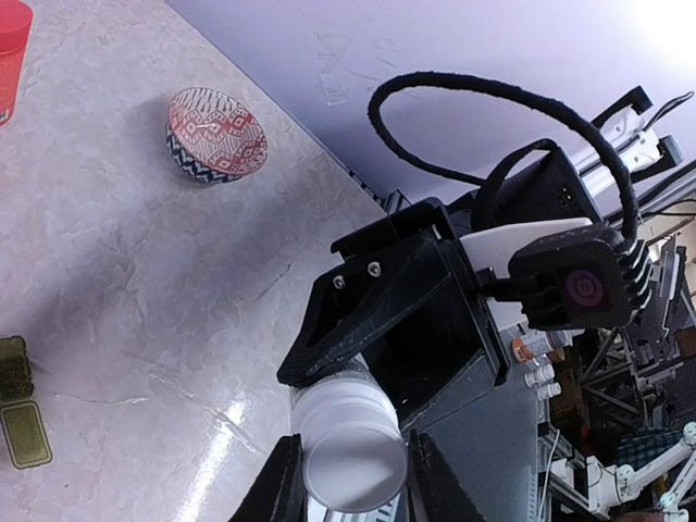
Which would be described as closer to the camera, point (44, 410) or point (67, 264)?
point (44, 410)

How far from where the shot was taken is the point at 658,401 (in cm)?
234.6

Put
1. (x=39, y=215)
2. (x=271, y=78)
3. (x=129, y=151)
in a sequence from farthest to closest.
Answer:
(x=271, y=78) → (x=129, y=151) → (x=39, y=215)

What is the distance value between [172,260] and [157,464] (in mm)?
174

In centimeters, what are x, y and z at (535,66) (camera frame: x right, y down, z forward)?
(28.8, -30.2, 49.5)

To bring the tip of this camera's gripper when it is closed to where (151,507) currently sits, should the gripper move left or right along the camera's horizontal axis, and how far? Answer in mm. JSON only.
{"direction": "left", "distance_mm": 140}

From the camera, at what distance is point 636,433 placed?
6.719ft

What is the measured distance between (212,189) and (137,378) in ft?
0.709

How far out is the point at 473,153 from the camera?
618 mm

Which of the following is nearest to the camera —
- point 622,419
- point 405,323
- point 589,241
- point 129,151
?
point 589,241

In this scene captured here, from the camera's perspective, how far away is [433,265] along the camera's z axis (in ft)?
0.491

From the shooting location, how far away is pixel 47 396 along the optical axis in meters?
0.193

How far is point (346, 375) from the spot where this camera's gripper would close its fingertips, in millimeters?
25

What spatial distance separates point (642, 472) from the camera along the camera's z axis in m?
0.641

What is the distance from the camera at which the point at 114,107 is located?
1.101 feet

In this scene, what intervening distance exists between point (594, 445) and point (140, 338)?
2.625 metres

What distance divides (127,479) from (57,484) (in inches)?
2.08

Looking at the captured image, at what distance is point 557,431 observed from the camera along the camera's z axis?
2.177ft

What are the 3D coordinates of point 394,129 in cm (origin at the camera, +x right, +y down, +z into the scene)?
(7.6, -22.4, 62.7)

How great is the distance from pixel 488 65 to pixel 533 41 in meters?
0.083

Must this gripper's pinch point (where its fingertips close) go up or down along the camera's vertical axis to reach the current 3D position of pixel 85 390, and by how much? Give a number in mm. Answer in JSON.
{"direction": "down", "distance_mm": 40}

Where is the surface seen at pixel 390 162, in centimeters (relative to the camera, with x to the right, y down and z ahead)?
(7.3, -17.6, 66.5)

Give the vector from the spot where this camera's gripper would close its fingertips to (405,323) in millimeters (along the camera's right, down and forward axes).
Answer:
(25, -22, 85)

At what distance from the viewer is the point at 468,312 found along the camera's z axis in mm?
159

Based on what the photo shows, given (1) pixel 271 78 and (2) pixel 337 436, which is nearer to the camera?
(2) pixel 337 436

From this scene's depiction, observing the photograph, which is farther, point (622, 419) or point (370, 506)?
point (622, 419)

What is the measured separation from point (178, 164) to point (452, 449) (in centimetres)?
47.3
